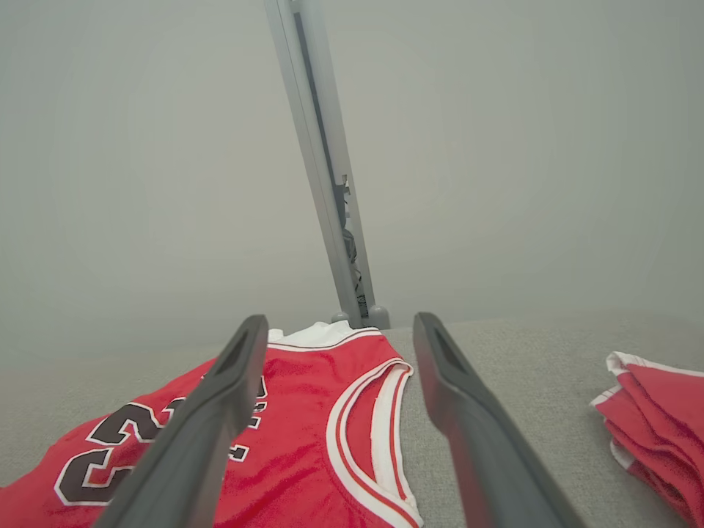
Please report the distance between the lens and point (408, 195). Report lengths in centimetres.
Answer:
about 63.7 centimeters
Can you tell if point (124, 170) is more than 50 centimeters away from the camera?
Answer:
yes
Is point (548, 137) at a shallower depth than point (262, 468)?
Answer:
no
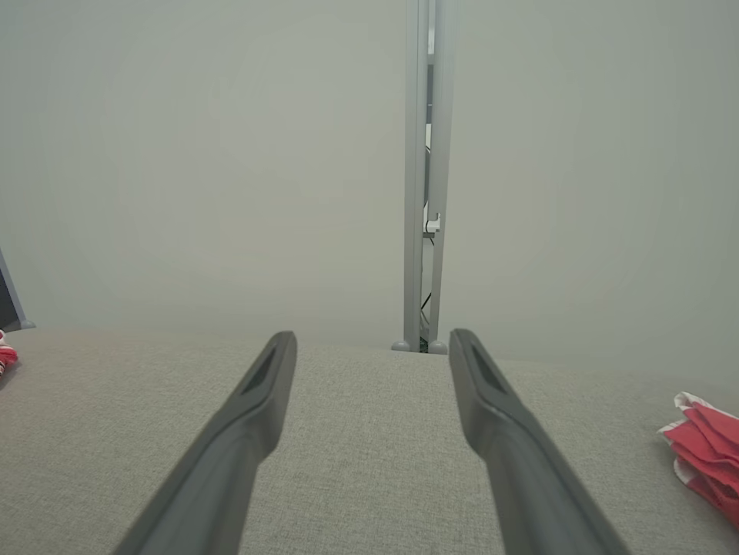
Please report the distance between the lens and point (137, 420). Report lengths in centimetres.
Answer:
about 34.0 centimeters
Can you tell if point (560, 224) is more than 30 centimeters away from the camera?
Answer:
yes
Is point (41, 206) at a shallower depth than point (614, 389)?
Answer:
no
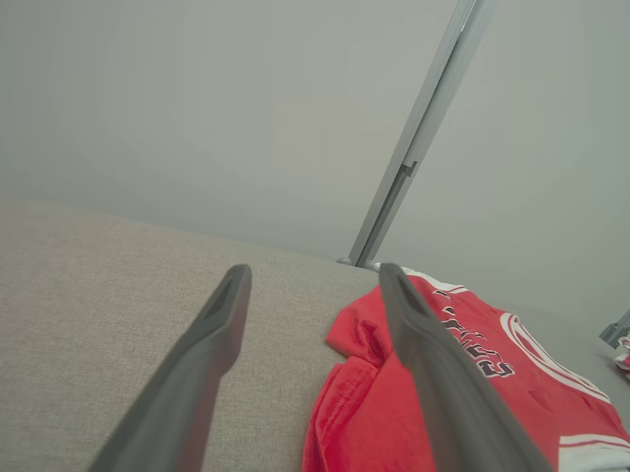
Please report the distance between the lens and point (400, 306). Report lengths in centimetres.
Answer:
about 8.4 centimeters
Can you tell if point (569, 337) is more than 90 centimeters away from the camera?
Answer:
no
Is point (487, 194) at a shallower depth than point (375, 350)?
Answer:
no
